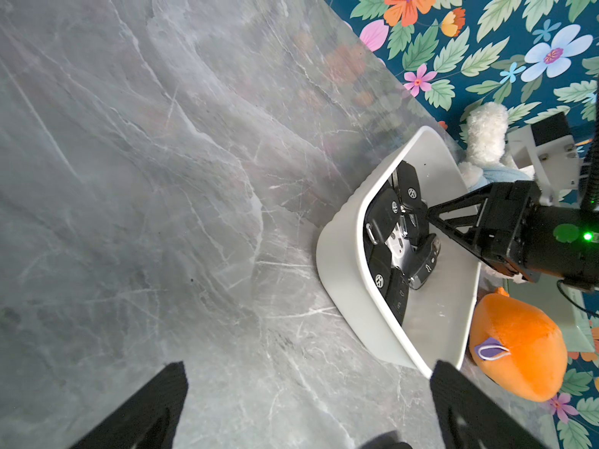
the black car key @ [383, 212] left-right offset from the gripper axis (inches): 2.7 right
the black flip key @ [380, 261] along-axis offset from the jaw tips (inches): 6.0
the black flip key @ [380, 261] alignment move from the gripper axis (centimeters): 6.7 right and 5.4 down
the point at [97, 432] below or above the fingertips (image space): below
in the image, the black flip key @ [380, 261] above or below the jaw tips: above
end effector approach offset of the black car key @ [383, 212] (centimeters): 17.3
